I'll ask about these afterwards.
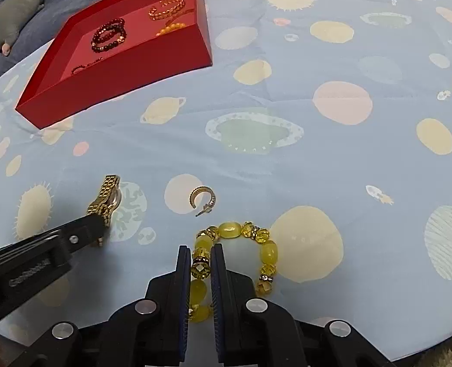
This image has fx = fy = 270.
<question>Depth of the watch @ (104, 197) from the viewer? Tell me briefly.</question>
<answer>Depth: 19.8 centimetres.</answer>
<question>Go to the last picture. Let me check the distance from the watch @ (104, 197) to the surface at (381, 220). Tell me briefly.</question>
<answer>Looks like 20.0 centimetres.</answer>
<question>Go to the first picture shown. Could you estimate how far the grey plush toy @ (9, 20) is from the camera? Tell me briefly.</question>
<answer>About 74.9 centimetres from the camera.</answer>
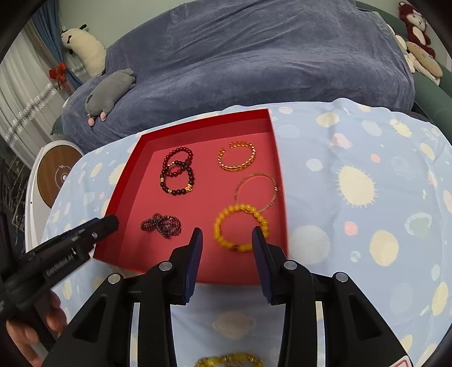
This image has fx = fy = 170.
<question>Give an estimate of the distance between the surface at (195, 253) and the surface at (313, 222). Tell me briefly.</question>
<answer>~14.6 centimetres</answer>
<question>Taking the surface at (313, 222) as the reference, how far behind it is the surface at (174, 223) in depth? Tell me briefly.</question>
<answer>Roughly 4.6 centimetres farther from the camera.</answer>
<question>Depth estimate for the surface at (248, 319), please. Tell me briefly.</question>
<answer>Approximately 14.3 centimetres.</answer>
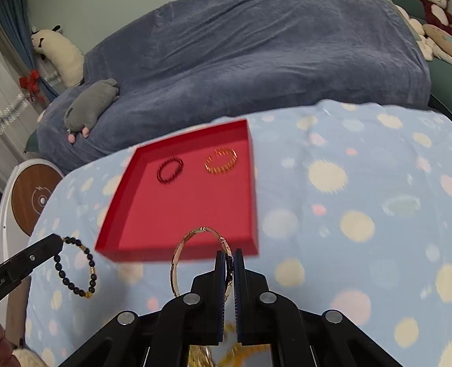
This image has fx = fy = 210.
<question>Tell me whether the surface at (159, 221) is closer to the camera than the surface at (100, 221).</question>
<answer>Yes.</answer>
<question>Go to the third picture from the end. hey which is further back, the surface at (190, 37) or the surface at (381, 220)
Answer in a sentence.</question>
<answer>That's the surface at (190, 37).</answer>
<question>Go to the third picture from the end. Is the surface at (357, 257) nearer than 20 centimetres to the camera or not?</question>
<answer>Yes.</answer>
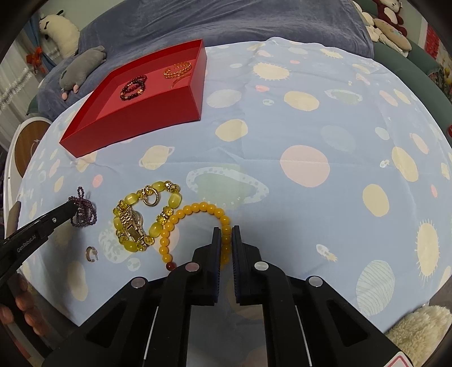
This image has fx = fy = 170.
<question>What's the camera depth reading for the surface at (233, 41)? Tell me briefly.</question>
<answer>Maybe 60.2 centimetres.</answer>
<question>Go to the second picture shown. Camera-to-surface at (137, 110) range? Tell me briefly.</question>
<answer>76.5 centimetres or so.</answer>
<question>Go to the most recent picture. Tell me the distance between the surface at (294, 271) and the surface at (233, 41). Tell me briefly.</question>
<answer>Just about 90.3 centimetres.</answer>
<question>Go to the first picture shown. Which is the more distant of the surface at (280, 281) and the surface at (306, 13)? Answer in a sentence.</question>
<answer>The surface at (306, 13) is further away.</answer>
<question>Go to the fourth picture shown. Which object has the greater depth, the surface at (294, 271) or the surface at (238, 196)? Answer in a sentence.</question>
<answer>The surface at (238, 196) is farther.</answer>
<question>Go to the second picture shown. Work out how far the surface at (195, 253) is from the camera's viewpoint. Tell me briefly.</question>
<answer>Around 9.7 centimetres.</answer>
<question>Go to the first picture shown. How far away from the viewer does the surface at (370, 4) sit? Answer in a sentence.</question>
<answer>I'd say 24.6 centimetres.</answer>
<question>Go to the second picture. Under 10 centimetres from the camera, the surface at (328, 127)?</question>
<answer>No.</answer>
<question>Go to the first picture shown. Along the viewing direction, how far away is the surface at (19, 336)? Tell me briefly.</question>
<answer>Somewhere near 16.2 centimetres.</answer>
